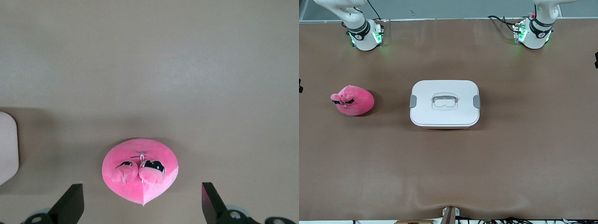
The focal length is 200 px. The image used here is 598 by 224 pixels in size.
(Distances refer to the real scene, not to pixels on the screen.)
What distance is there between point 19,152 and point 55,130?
13.0 cm

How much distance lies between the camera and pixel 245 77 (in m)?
0.545

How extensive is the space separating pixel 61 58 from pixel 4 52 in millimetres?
160

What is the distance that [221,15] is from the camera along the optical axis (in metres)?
0.532

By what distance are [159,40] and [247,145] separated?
38.3 cm

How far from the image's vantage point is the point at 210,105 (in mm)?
557

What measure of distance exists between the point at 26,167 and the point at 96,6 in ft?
1.646

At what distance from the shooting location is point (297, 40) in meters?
0.529

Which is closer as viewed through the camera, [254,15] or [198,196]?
[254,15]

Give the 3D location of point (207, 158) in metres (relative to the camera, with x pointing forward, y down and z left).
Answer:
(0.572, 0.135, -0.166)

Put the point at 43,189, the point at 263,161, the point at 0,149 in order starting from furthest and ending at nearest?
the point at 43,189, the point at 263,161, the point at 0,149

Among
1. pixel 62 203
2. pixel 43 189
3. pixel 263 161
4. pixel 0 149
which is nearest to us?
pixel 62 203

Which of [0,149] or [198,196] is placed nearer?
[0,149]

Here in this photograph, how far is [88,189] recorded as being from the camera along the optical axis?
59.7 cm

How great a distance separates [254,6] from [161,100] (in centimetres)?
35.2

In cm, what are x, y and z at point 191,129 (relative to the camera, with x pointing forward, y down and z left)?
(56.7, 5.0, -11.9)

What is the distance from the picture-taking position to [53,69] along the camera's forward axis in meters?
0.567

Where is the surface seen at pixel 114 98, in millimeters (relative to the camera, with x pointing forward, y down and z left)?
(568, -39, 97)

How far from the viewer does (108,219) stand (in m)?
0.604

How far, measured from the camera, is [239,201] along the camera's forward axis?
1.903 ft

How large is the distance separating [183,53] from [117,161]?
1.085ft

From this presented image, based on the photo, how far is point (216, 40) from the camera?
0.539 metres
